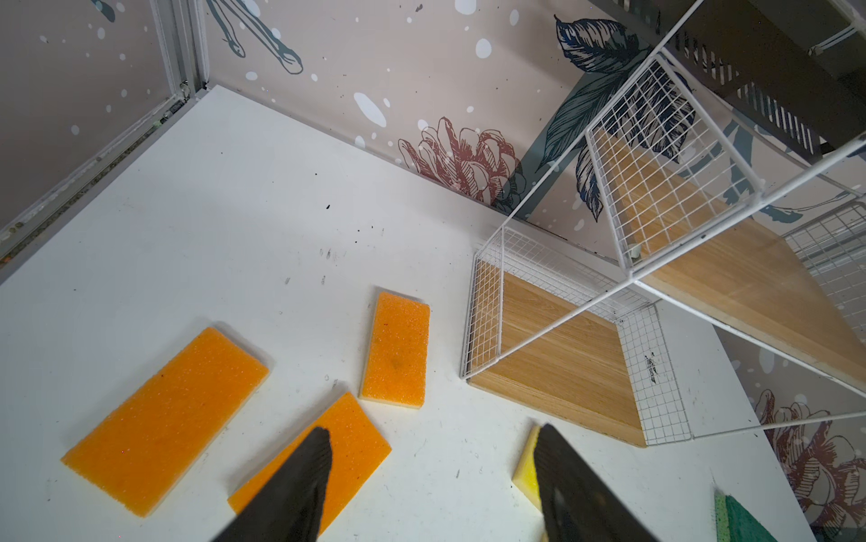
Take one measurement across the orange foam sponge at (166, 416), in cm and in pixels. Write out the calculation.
Physical size ≈ 6.7 cm
Edges: (136, 391), (204, 448)
Size in the image = √((204 − 136)² + (448 − 391)²) = 89 px
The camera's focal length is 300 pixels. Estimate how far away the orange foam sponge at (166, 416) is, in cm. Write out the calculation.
Depth = focal length × physical size ÷ size in the image = 300 × 6.7 ÷ 89 = 22.6 cm
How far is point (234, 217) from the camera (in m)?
0.369
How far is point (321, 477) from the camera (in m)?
0.088
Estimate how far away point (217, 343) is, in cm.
27.8
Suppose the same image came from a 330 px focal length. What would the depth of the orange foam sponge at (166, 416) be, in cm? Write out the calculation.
Depth = focal length × physical size ÷ size in the image = 330 × 6.7 ÷ 89 = 24.8 cm
